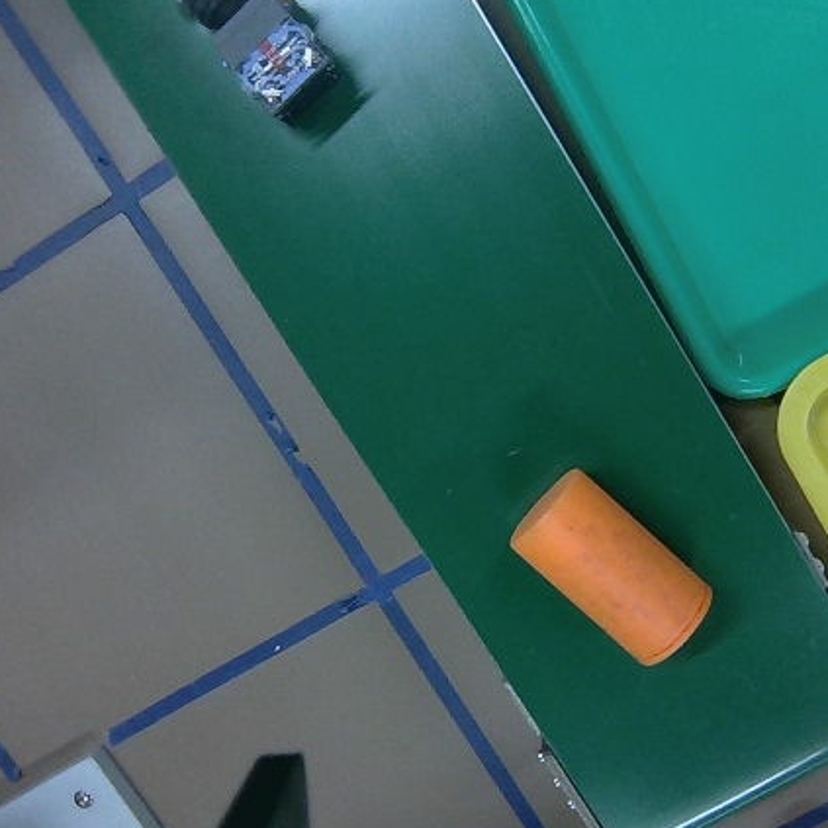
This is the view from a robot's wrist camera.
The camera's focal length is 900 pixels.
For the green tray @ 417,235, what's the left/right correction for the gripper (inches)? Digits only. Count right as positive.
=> -2.1
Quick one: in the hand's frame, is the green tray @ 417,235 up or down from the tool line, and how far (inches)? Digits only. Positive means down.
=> -5.0
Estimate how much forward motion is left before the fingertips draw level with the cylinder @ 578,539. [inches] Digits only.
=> 9.3
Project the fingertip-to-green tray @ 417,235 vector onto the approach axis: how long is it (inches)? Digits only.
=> 10.0
